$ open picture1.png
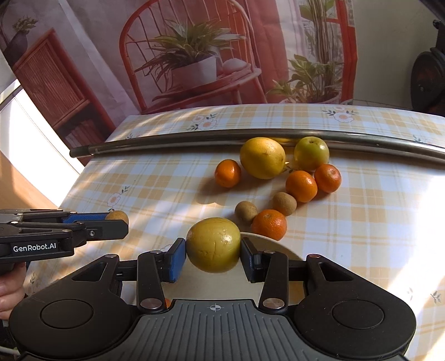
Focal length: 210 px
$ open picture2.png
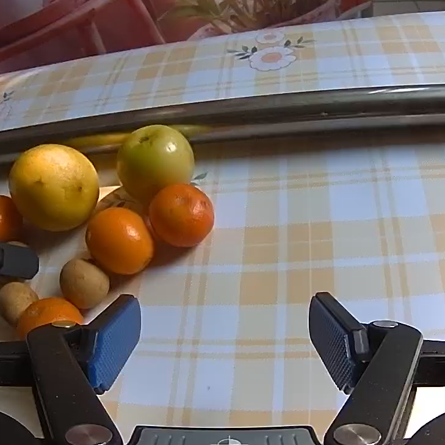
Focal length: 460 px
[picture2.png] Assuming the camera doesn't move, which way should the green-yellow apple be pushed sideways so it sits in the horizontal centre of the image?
Right.

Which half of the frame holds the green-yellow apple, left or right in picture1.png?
Right.

